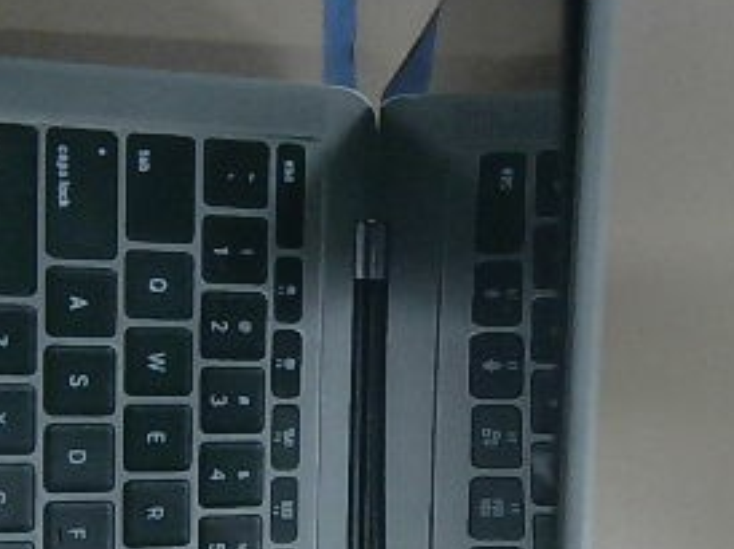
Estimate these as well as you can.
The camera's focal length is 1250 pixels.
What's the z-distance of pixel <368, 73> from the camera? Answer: 363 mm
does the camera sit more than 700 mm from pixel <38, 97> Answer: no
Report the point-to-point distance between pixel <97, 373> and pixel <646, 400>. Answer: 176 mm
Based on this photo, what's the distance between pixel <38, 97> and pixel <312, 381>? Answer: 102 mm
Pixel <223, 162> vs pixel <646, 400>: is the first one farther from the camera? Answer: no
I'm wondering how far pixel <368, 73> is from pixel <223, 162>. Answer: 52 mm
